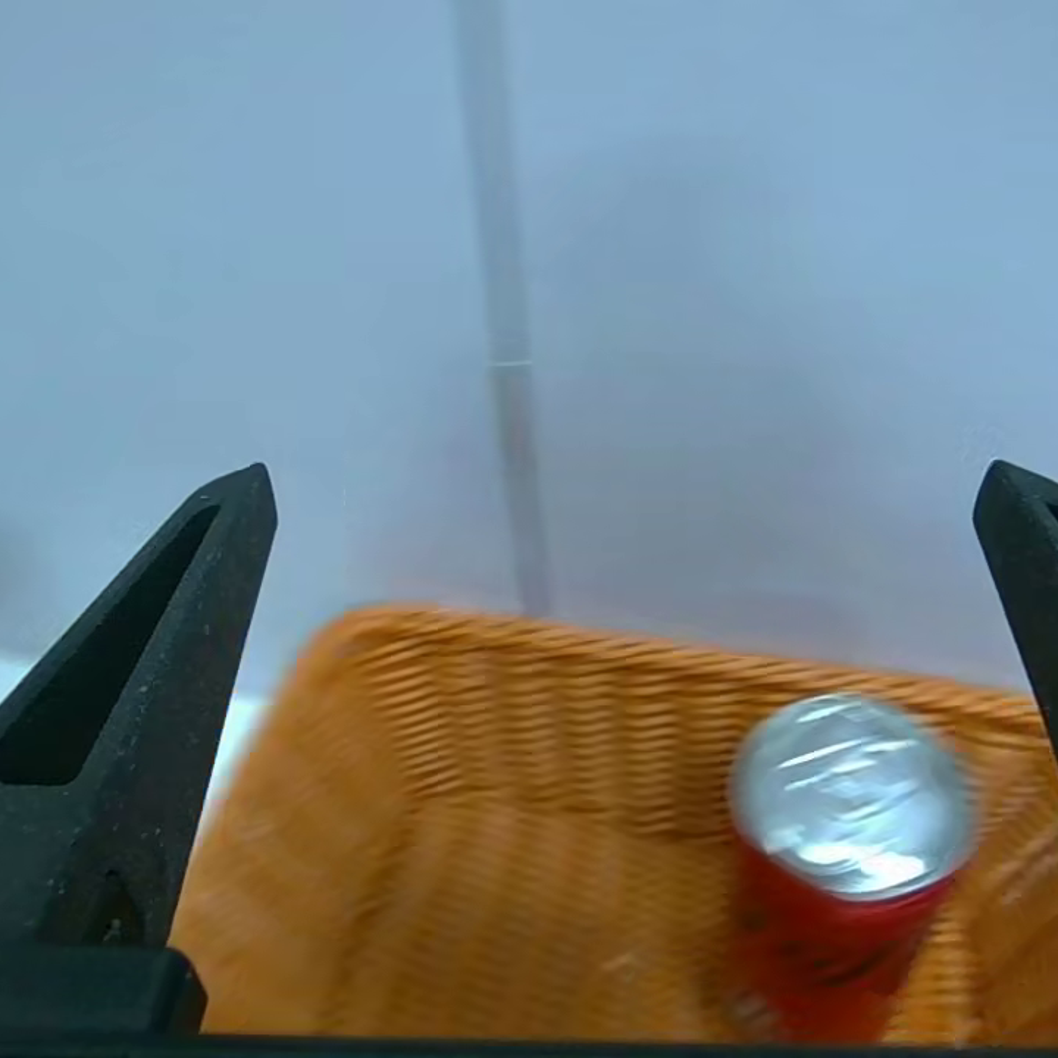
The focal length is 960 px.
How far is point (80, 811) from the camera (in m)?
0.075
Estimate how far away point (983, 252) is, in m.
0.253
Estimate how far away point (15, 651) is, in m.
0.491
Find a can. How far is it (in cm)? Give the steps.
Position in the image: (848, 791)
Opposite edges: (738, 868), (960, 868)
Size in pixels = 960 − 738 = 222 px
Real size ≈ 5.5 cm
Distance = focal length × real size ÷ size in pixels = 960 × 5.5 ÷ 222 = 23.8 cm
